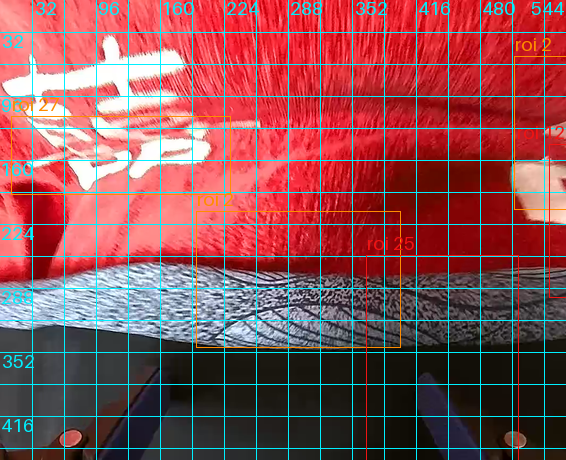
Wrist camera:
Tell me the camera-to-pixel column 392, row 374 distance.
roughly 13.2 cm

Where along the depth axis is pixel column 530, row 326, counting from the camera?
roughly 12.8 cm

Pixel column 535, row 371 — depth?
roughly 11.8 cm

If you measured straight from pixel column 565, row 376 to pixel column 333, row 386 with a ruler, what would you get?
roughly 13.0 cm

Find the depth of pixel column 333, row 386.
roughly 13.4 cm

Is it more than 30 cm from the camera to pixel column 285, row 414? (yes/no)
no

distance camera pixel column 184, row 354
roughly 15.0 cm

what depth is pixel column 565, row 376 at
roughly 11.3 cm

